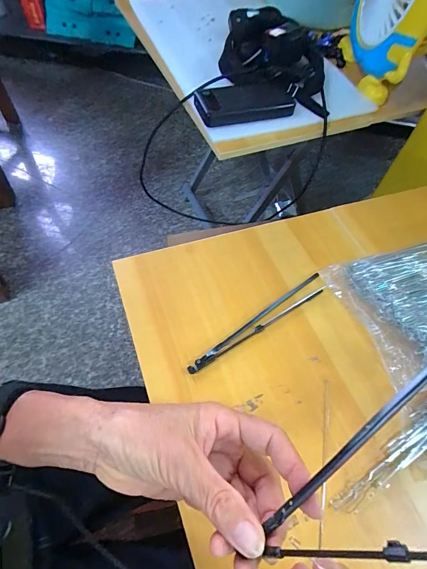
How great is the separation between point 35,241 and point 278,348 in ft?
3.084

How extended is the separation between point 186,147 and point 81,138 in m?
0.398

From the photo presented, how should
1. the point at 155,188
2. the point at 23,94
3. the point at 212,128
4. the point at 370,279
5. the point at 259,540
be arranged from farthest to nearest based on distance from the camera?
the point at 23,94, the point at 155,188, the point at 212,128, the point at 370,279, the point at 259,540

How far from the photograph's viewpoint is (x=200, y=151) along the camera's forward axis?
1.307 metres

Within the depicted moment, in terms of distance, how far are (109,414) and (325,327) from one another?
0.237 meters

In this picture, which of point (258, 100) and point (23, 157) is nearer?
point (258, 100)

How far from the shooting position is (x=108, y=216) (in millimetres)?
1113

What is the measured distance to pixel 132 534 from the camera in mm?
357

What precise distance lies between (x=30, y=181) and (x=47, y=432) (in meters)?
1.190

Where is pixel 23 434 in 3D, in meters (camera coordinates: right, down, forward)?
(-0.131, 0.103, 0.231)

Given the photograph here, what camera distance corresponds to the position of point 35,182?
3.855ft

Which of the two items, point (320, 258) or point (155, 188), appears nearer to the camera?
point (320, 258)

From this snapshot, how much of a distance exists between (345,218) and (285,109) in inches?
9.39

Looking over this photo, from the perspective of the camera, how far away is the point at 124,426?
21.1 centimetres

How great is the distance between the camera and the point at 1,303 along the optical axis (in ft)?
2.981

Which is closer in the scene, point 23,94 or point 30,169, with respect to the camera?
point 30,169

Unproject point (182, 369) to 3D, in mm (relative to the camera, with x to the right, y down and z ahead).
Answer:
(-29, 81, 321)

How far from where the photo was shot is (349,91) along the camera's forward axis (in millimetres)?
605

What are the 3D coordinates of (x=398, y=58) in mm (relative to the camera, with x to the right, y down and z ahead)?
(300, -367, 545)

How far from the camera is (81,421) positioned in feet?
0.728

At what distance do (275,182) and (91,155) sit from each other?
0.778 m

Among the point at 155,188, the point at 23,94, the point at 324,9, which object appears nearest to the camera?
the point at 324,9

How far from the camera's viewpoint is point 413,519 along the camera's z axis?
0.886 ft
